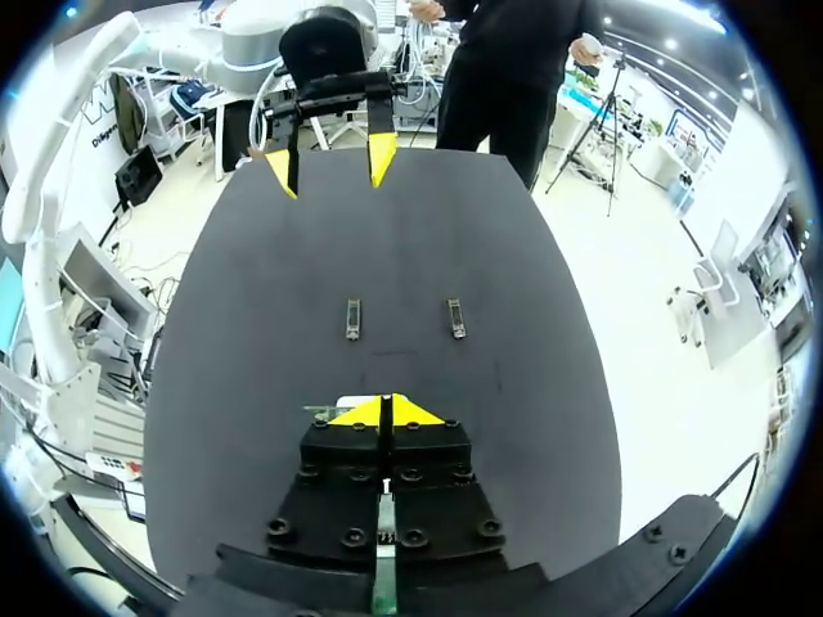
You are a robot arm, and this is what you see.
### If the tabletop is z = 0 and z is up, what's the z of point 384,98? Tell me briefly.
It's 23.5 centimetres up.

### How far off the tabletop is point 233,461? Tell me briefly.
It's 0.0 centimetres up.

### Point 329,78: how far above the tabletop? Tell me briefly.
It's 25.4 centimetres up.

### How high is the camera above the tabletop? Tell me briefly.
It's 30.6 centimetres up.

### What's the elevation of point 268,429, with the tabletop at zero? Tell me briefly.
It's 0.0 centimetres up.

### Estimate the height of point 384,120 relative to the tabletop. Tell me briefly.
It's 22.3 centimetres up.

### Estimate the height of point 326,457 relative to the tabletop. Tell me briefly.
Its height is 21.0 centimetres.

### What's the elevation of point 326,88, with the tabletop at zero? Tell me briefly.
It's 24.6 centimetres up.

